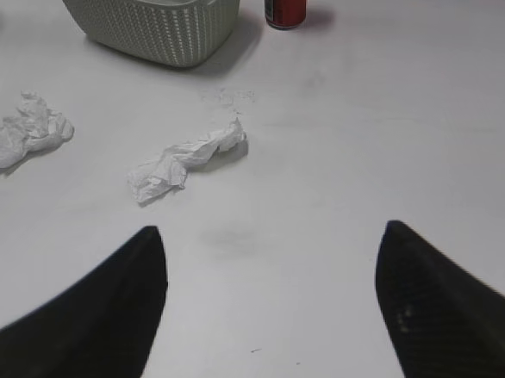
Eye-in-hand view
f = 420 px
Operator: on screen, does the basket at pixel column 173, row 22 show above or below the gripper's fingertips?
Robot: Above
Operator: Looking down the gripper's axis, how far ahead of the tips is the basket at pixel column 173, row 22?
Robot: 367 millimetres
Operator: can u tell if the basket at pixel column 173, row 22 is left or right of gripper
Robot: Left
